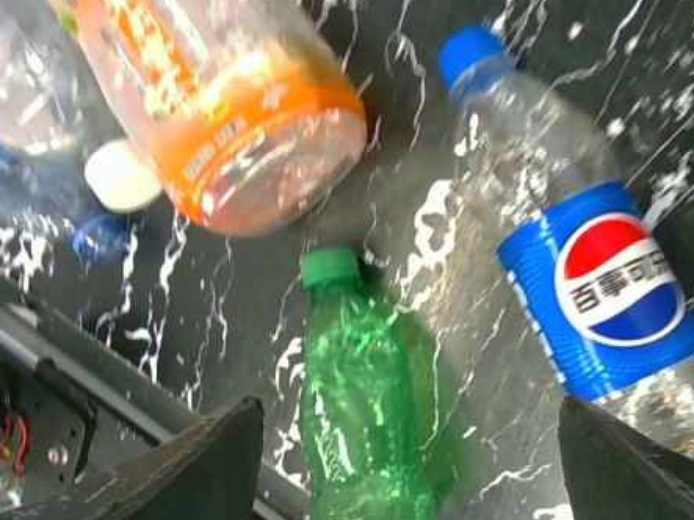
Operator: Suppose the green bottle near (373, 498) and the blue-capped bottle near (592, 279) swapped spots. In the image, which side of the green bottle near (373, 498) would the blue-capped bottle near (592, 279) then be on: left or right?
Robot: left
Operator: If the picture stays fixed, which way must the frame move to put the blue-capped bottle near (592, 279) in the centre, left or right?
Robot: right
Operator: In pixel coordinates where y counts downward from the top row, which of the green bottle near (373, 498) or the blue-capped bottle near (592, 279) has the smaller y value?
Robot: the blue-capped bottle
